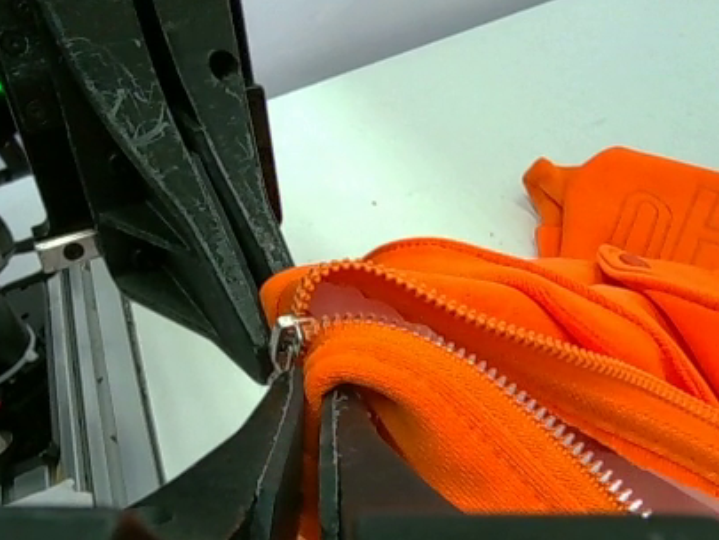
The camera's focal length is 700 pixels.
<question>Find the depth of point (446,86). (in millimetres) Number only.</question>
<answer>706</answer>
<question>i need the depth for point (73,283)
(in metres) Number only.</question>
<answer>0.575</answer>
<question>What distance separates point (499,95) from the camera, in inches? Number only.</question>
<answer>26.5</answer>
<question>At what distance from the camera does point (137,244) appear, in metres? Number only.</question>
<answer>0.214</answer>
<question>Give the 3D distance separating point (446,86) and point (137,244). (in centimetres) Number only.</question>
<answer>54.5</answer>
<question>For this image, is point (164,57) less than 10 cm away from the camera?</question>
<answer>No</answer>
